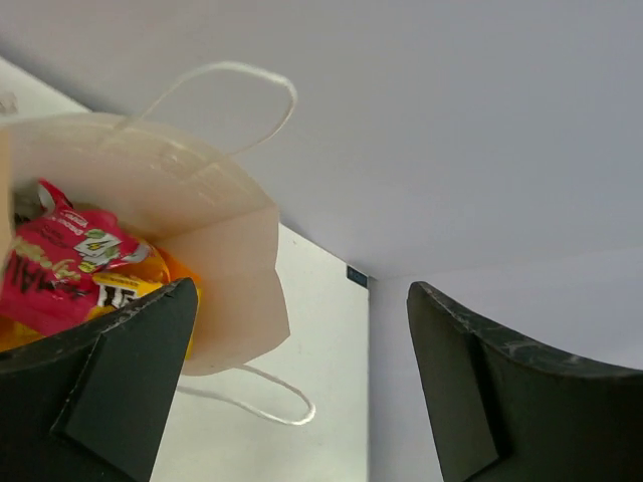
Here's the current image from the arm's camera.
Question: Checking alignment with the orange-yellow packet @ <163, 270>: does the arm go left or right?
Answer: Left.

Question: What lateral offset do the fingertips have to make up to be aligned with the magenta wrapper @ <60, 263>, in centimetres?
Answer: Left 16.1 cm.

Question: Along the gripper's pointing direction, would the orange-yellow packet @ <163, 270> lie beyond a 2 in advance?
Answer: Yes.

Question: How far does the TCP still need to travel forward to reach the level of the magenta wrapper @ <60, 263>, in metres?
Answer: 0.070 m.

